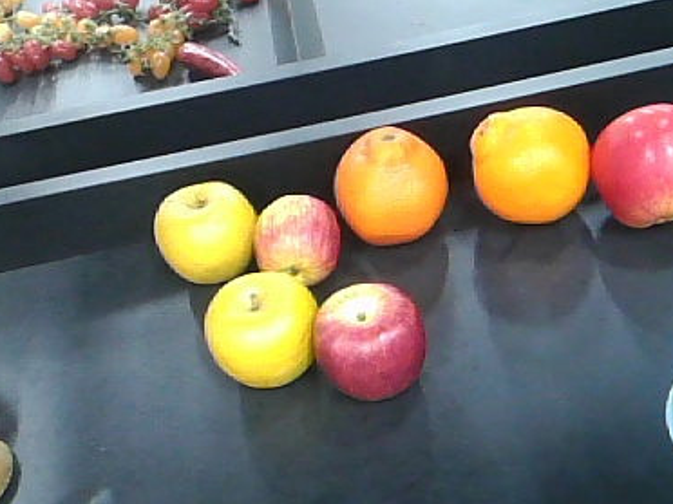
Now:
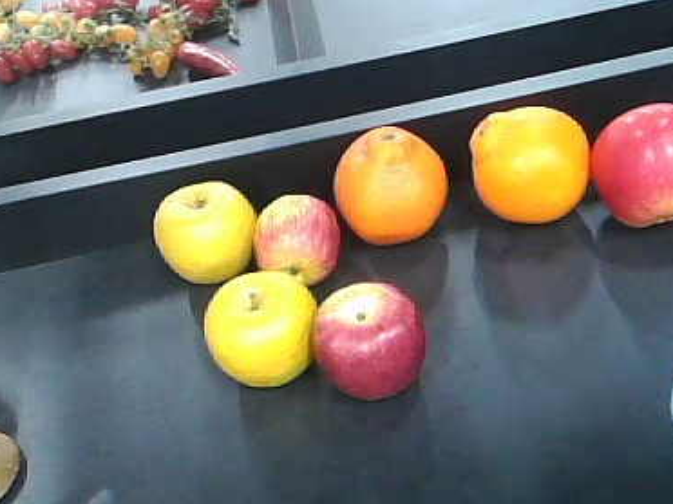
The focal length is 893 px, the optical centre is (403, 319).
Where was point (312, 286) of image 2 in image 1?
[312, 286]
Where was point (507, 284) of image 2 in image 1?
[507, 284]
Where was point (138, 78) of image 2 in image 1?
[138, 79]
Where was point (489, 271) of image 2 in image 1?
[489, 272]
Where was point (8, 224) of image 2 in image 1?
[8, 225]
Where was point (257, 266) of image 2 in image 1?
[258, 266]
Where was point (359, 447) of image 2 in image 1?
[359, 447]
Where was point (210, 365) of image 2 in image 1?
[211, 366]
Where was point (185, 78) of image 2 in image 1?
[185, 79]
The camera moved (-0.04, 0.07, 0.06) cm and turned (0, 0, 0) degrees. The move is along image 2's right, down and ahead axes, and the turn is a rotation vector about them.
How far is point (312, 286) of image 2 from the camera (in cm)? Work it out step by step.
Match in image 1: (312, 286)
Lens distortion: small
Without the rotation = (312, 286) rotated by (0, 0, 0) degrees = (312, 286)
Parallax in x = 312 - 312 = 0 px, too small to triangulate
Estimated depth: about 71.3 cm
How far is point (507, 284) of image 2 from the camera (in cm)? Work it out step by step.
Match in image 1: (507, 284)
Lens distortion: small
Without the rotation = (507, 284) rotated by (0, 0, 0) degrees = (507, 284)
Parallax in x = 507 - 507 = 0 px, too small to triangulate
Estimated depth: about 68.9 cm
